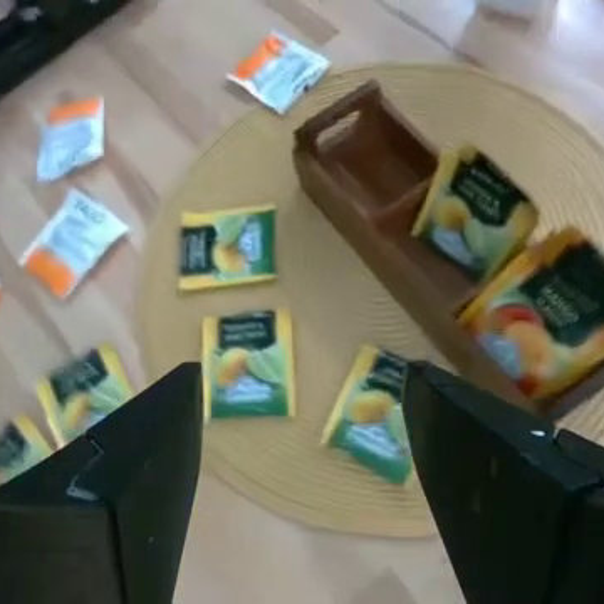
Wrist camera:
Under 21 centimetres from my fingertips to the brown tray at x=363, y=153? No.
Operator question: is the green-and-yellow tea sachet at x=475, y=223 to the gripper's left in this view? No.
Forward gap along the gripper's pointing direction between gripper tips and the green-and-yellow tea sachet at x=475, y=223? About 9.3 inches.
